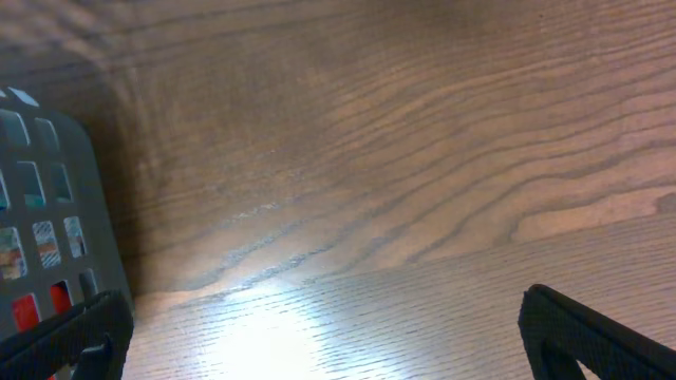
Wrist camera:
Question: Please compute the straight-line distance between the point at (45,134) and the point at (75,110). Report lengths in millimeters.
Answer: roughly 64 mm

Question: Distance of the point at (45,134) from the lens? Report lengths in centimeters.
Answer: roughly 21.2 cm

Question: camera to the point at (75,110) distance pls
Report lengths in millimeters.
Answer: roughly 265 mm

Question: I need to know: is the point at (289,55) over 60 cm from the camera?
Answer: nope

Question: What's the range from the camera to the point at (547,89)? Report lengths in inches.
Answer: roughly 9.5 in

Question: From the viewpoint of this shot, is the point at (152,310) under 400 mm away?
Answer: yep

